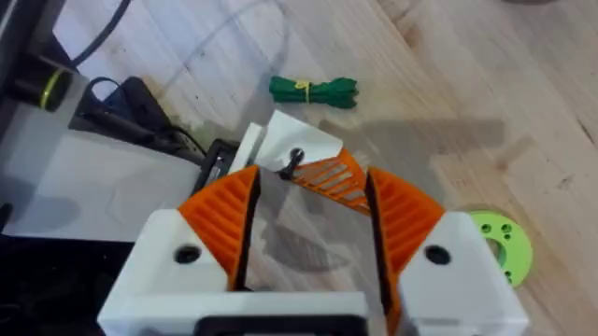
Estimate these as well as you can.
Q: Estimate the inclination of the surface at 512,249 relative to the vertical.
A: 90°
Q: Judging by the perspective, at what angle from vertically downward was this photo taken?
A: 15°
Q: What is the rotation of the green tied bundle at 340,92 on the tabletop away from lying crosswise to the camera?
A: 7°
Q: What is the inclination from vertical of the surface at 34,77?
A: 53°
